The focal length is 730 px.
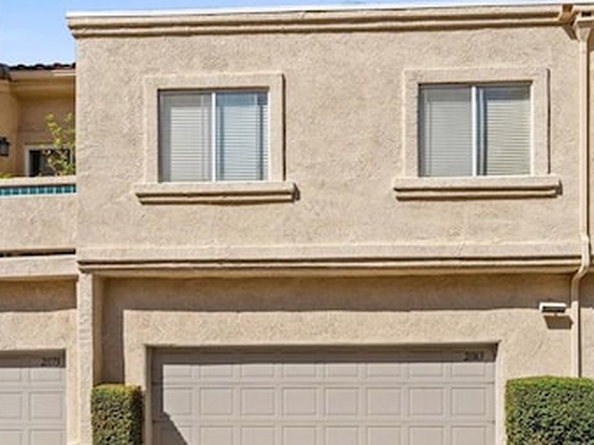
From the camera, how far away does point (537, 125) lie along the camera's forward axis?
378 inches

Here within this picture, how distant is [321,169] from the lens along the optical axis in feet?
32.3

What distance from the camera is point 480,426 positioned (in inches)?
383

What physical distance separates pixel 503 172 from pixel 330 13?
3.17 meters

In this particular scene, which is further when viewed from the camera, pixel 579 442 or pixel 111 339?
pixel 111 339

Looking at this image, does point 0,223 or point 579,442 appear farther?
point 0,223

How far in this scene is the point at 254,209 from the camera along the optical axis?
32.4 ft

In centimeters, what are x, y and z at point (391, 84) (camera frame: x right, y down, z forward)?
(128, -184, 985)

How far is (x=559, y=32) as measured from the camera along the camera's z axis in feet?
31.9

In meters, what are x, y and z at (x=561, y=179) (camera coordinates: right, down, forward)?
(3.51, -0.57, 9.49)

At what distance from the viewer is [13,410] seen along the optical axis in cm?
1046

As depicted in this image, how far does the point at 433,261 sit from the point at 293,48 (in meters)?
3.46

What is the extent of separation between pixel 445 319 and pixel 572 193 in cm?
237

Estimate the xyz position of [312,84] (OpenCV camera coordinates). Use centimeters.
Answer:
(22, -185, 997)

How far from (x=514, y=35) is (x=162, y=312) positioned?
610 centimetres

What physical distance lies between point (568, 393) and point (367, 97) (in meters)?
4.65

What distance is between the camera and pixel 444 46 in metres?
9.83

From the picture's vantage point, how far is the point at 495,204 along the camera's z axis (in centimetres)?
955

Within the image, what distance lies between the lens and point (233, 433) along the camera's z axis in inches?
396

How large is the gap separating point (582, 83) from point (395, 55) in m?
2.50
